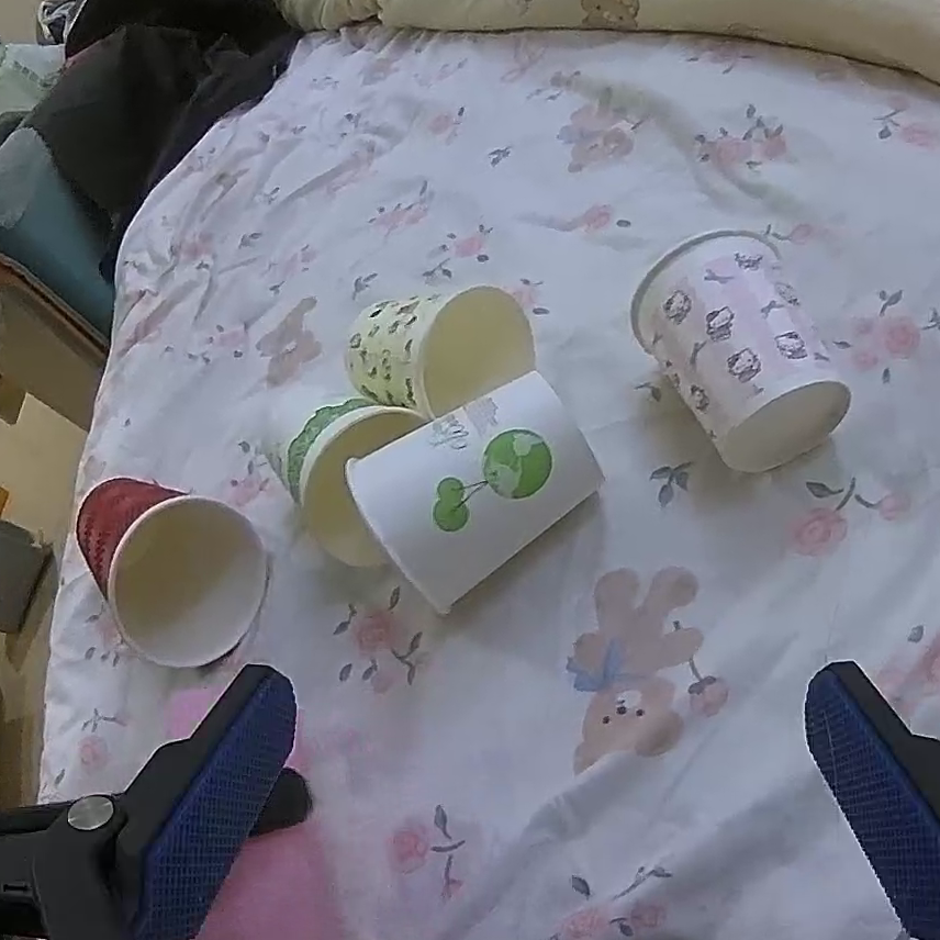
If the pink cartoon cup at (741, 369) drifted to the left in the image and the yellow-patterned cup at (434, 347) didn't move, would the two get closer horizontally?
Yes
In the camera's image, would moving the pink cartoon cup at (741, 369) straight to the right head it toward the yellow-patterned cup at (434, 347)?
No
